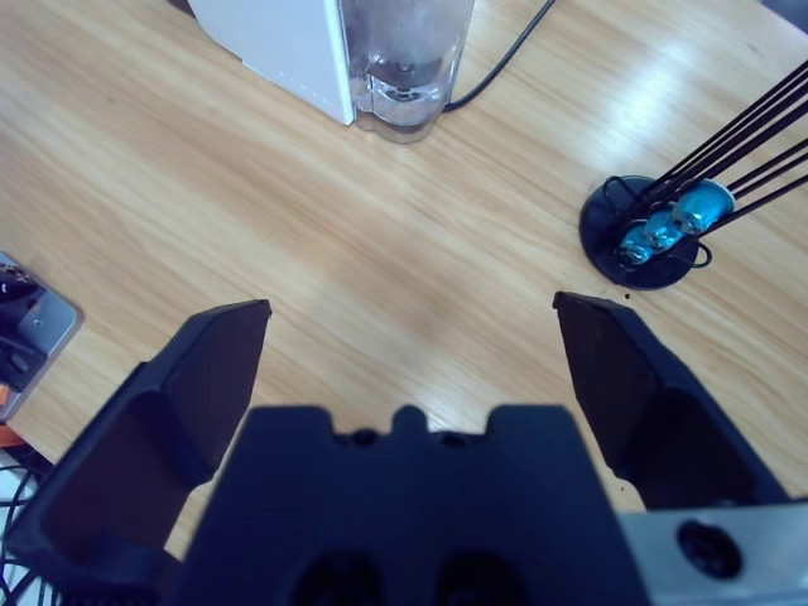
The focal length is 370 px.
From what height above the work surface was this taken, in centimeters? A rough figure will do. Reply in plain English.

It's 32 cm up.

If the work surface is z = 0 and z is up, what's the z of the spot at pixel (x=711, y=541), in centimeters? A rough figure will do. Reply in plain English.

It's 27 cm up.

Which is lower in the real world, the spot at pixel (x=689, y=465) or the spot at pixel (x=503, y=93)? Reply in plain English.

The spot at pixel (x=503, y=93) is lower.

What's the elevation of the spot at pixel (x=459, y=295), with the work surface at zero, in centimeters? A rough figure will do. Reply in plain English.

It's 0 cm up.

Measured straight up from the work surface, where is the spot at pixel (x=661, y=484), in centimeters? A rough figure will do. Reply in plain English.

It's 24 cm up.

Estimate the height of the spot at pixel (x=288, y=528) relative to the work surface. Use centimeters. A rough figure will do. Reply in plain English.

Its height is 28 cm.

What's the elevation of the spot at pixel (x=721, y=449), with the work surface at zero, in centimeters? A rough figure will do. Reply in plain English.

Its height is 26 cm.

